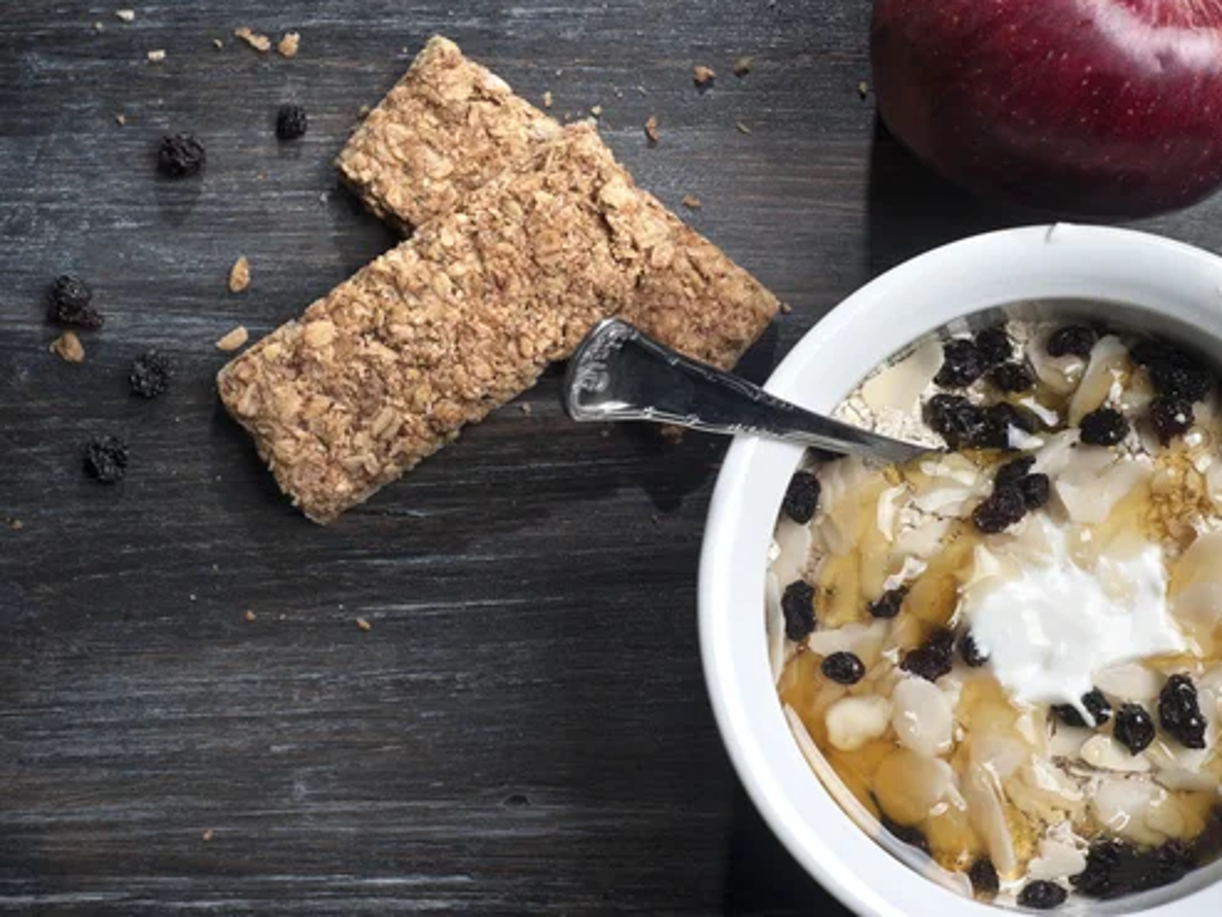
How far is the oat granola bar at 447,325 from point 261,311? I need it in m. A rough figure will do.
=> 0.04
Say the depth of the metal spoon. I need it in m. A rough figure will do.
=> 0.45
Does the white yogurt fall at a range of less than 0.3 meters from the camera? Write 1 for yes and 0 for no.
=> 0
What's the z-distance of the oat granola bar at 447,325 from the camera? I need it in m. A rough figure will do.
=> 0.47
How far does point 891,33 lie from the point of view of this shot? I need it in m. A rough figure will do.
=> 0.45
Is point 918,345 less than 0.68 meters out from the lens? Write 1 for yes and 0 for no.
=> 1
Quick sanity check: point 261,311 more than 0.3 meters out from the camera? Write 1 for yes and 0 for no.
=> 1
